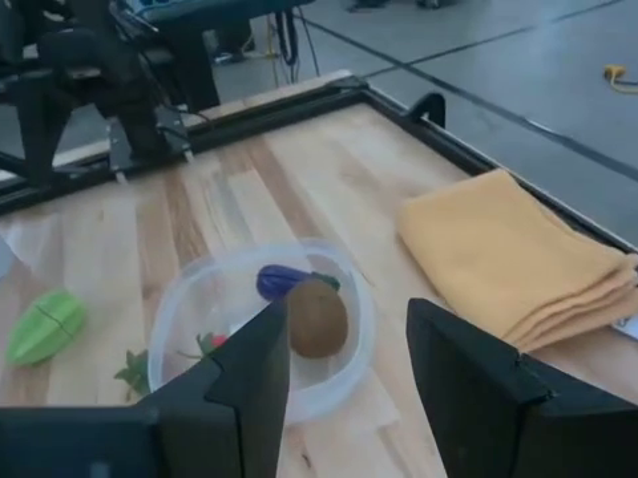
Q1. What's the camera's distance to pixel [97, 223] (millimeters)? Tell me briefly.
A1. Maybe 573mm.

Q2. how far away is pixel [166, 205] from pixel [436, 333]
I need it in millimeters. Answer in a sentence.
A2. It comes to 553mm.

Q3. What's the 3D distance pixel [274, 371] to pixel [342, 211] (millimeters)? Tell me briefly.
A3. Approximately 436mm.

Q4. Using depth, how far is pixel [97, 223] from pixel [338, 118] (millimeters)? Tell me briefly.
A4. Estimated: 402mm.

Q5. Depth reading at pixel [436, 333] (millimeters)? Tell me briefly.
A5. Looks like 85mm.

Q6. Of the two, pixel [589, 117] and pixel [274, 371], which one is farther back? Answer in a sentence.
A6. Pixel [589, 117] is the more distant one.

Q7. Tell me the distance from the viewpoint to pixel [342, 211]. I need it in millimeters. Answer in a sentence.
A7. Its depth is about 511mm.

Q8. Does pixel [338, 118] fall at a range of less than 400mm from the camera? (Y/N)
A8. N

